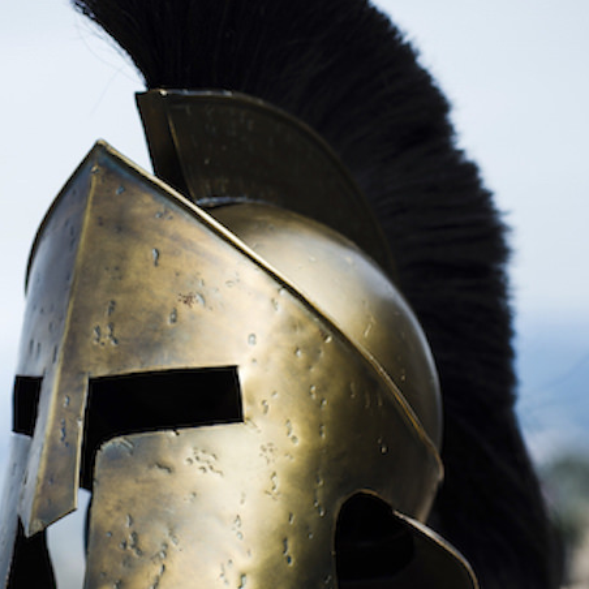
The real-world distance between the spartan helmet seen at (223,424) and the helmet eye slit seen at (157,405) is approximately 9.3 centimeters.
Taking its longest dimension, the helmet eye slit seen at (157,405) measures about 8.4 centimeters.
